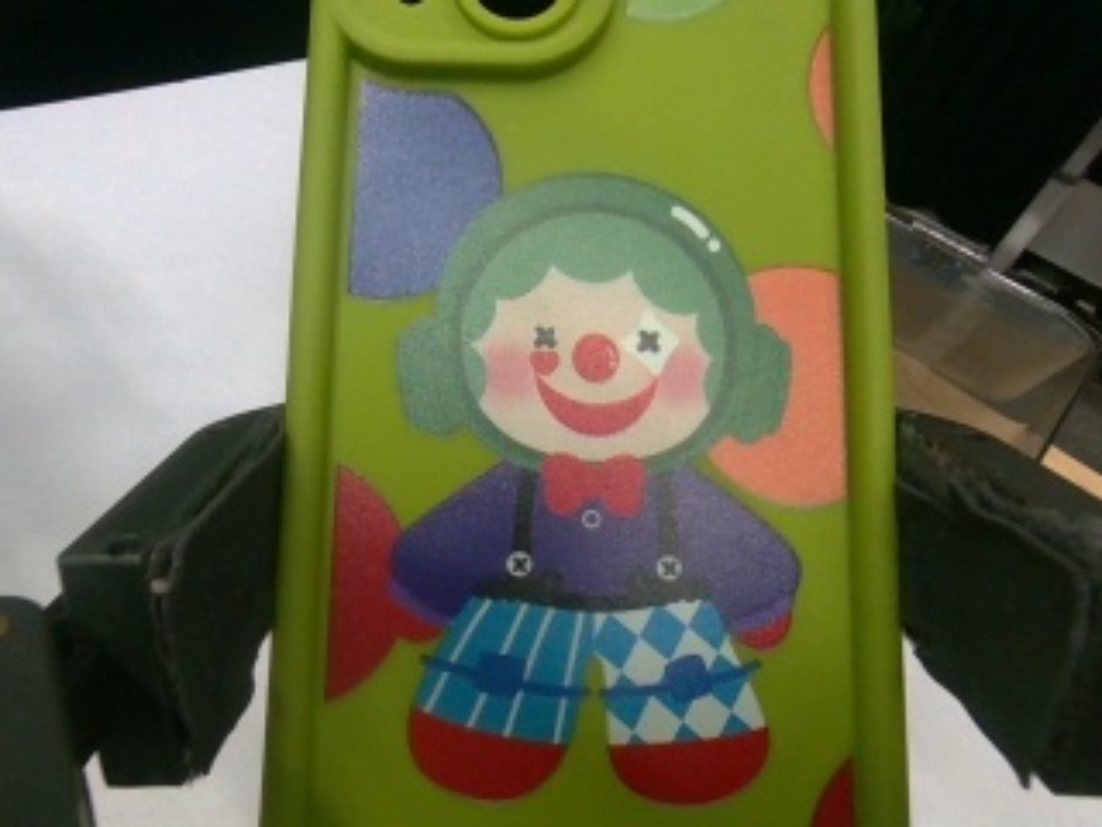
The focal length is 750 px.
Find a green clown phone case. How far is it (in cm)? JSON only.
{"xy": [583, 639], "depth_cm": 8.0}
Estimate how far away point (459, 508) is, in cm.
8.3
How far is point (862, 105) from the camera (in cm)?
8.5
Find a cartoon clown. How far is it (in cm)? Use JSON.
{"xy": [594, 570], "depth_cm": 8.1}
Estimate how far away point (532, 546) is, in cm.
8.2
